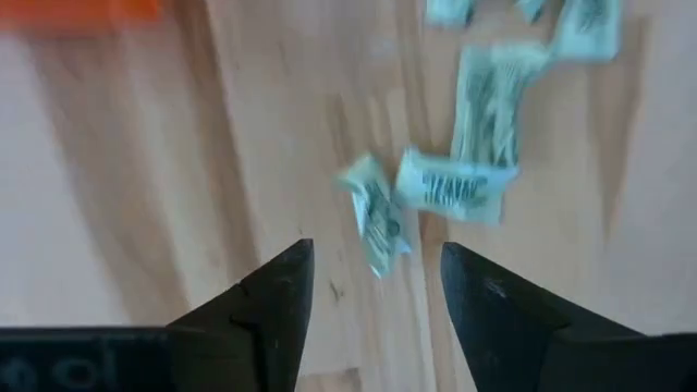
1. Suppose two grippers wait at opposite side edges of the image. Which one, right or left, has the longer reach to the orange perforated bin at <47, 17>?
Right.
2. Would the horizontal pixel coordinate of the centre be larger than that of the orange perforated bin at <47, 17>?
Yes.
